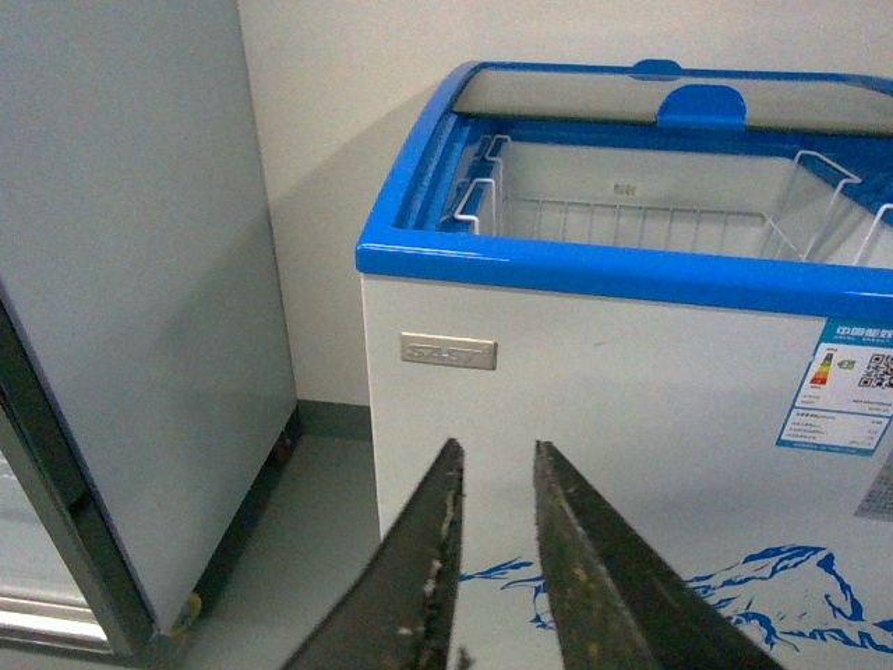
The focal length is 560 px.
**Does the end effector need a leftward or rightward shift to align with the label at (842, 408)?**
Right.

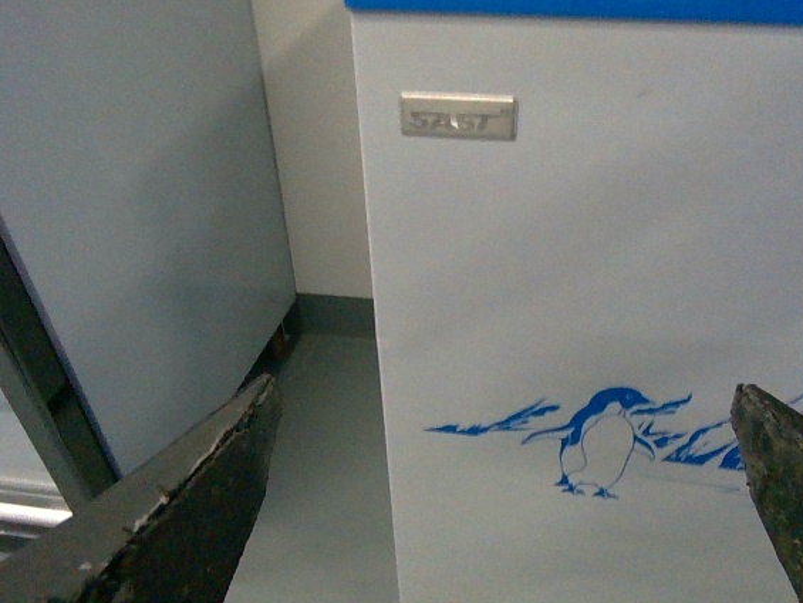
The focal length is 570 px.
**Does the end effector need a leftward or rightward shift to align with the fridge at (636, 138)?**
Right.

